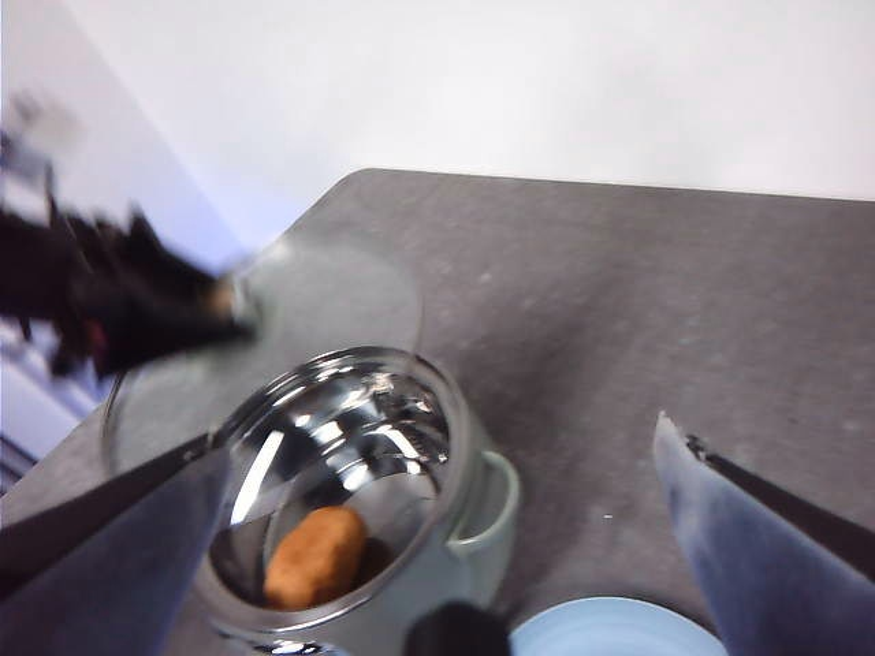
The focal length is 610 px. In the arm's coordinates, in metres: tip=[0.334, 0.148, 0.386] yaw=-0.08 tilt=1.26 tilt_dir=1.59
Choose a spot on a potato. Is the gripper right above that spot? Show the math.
Potato: at (316, 555)
Spot straight below the gripper: below the image
Error right in the image ~ -0.176 m
Error up in the image ~ 0.151 m
Image right, in the arm's axes = (cos(yaw), sin(yaw)) = (cos(-0.08), sin(-0.08)) = (0.997, -0.080)
Image up, in the arm's axes = (-sin(yaw), cos(yaw)) = (0.080, 0.997)
Move = error right * image right + error up * image up = -0.176 * (0.997, -0.080) + 0.151 * (0.080, 0.997) = (-0.163, 0.165) m
Target = tip + move = (0.334, 0.148) + (-0.163, 0.165) = (0.171, 0.313) m
Length of the move = sqrt((-0.163)**2 + 0.165**2) = 0.232 m
Lined up (within 0.02 m)? 0.232 >= 0.02, so no
